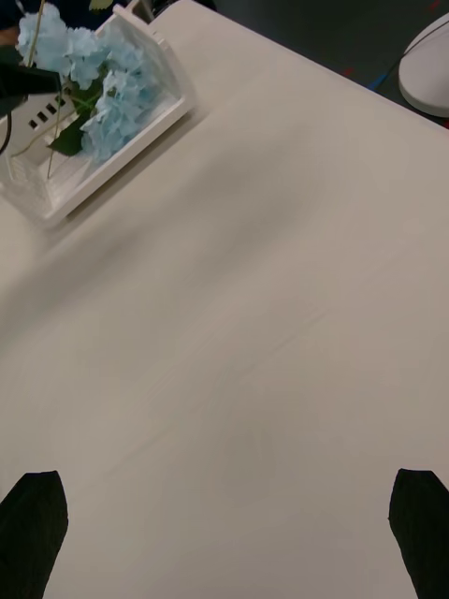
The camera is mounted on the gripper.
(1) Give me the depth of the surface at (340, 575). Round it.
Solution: 30 centimeters
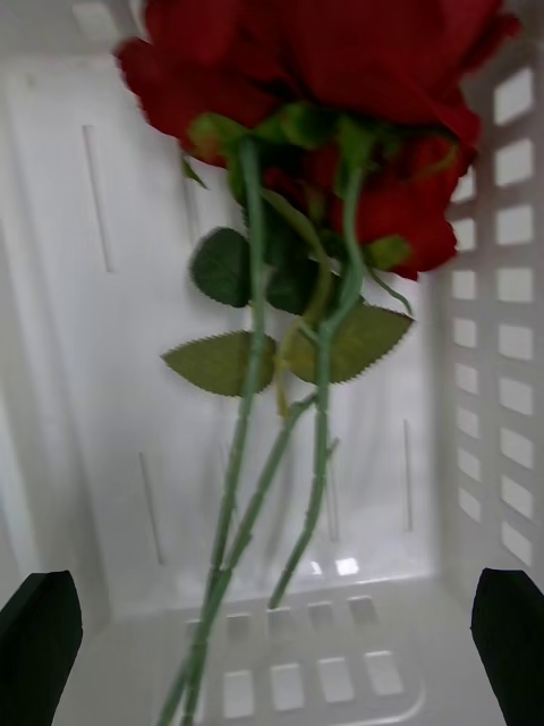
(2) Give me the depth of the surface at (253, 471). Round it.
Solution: 27 centimeters
